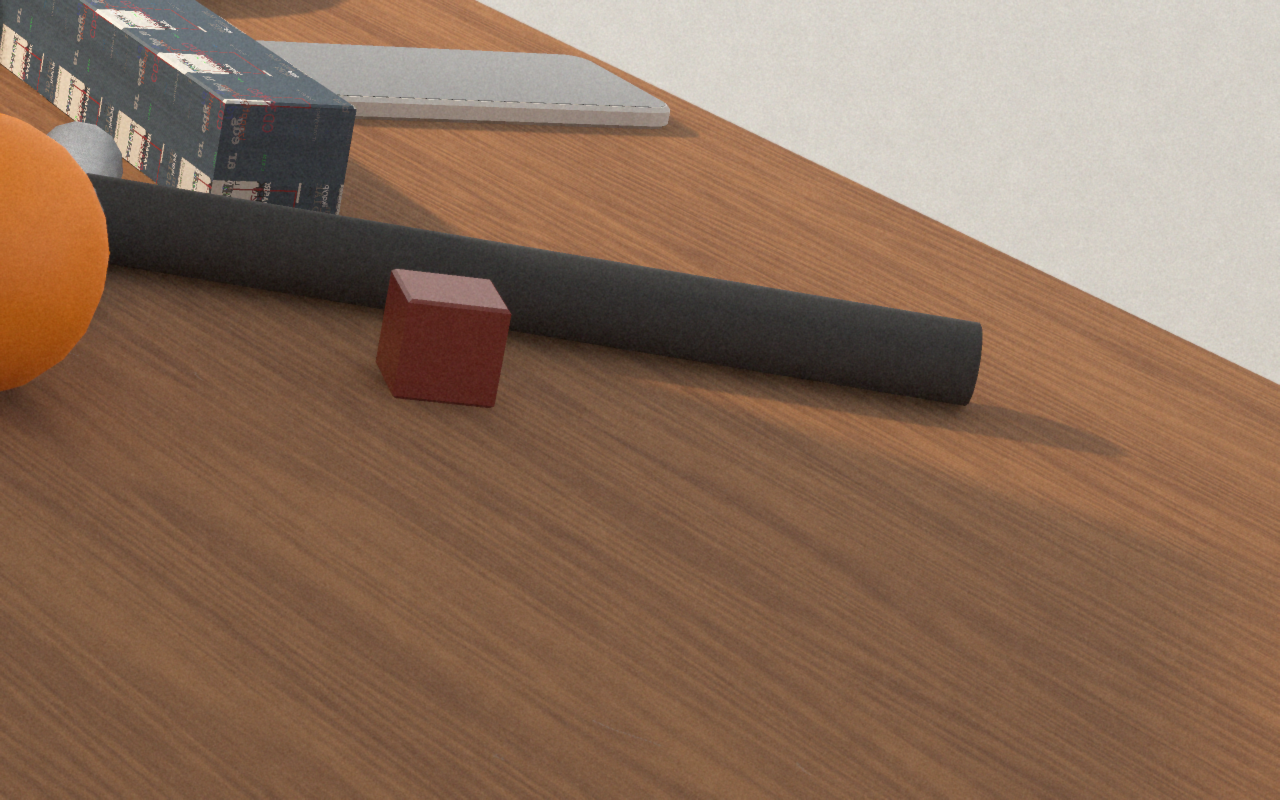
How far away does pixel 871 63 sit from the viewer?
17.836 ft

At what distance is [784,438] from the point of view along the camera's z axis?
1155 mm

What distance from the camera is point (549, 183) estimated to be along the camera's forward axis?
137.7 centimetres

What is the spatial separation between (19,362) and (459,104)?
1.363 feet

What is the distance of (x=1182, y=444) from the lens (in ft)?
4.01

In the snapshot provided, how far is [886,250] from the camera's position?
4.512 ft

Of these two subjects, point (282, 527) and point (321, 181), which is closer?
point (282, 527)

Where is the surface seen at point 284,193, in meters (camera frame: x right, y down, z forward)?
(-0.109, -0.063, 1.262)

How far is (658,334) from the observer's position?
3.919 ft

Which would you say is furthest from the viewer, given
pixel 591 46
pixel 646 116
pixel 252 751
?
pixel 591 46

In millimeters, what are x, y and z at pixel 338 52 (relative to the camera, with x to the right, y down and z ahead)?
(-107, -124, 1464)

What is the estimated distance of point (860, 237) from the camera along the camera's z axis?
1.39 m

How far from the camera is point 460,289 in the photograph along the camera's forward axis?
3.715ft

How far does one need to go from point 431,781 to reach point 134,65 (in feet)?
1.56

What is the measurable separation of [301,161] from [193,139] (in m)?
0.03

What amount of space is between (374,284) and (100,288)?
0.15m

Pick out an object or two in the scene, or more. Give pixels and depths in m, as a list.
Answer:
- cube (442,338): 1.120 m

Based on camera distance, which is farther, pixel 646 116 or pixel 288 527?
pixel 646 116
